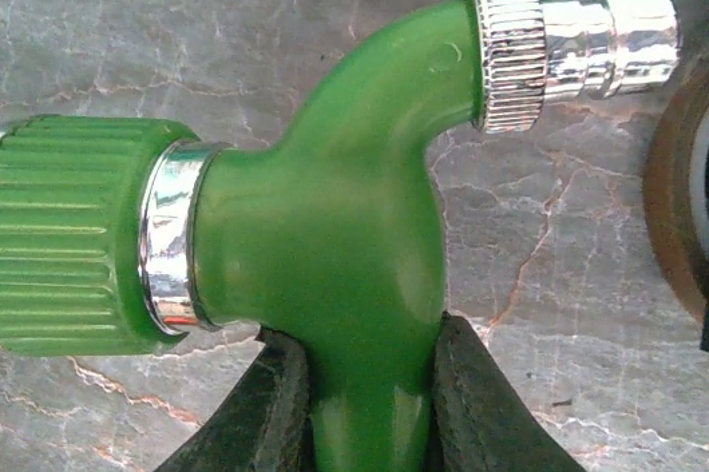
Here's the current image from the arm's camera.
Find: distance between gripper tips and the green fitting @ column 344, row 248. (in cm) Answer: 3.1
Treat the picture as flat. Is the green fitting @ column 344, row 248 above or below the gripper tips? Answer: above
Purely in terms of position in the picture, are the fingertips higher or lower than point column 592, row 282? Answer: lower
